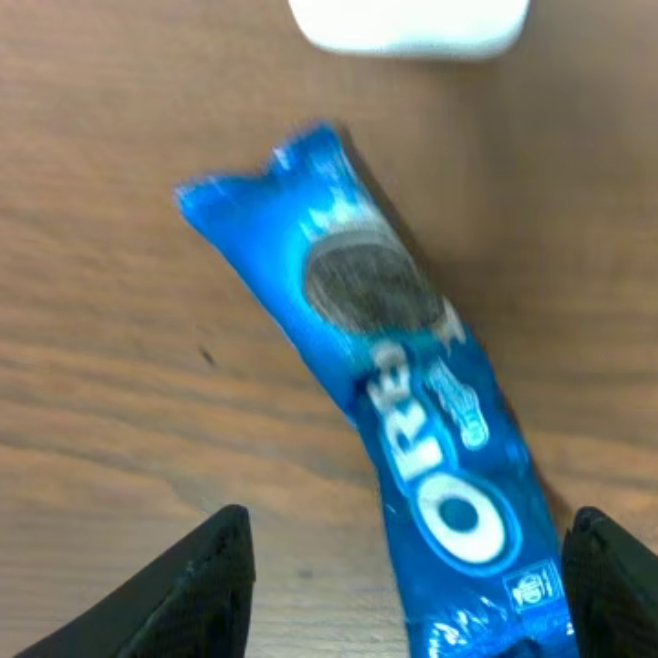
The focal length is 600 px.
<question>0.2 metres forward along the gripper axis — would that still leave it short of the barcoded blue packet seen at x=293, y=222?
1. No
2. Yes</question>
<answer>1. No</answer>
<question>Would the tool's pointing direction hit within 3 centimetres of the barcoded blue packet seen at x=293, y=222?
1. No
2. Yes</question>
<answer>1. No</answer>
